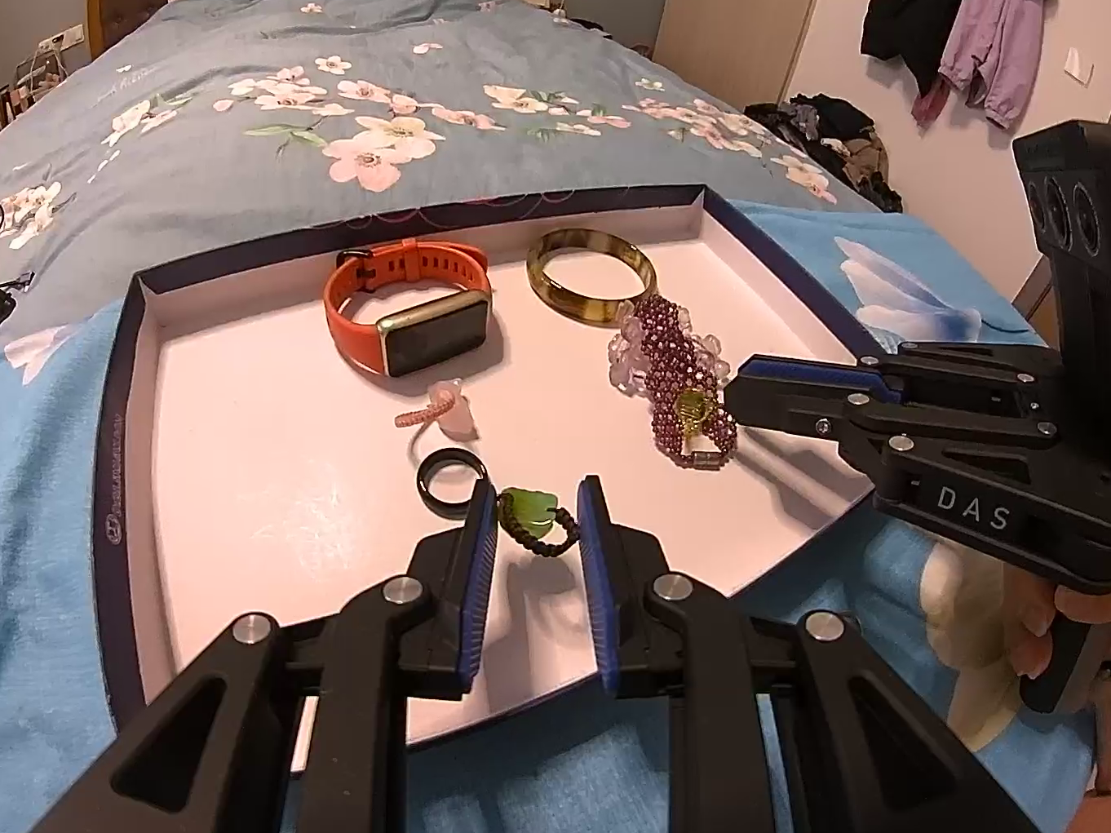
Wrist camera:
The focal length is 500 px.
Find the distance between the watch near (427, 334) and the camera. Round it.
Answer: Around 7 inches
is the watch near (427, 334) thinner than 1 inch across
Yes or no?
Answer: No
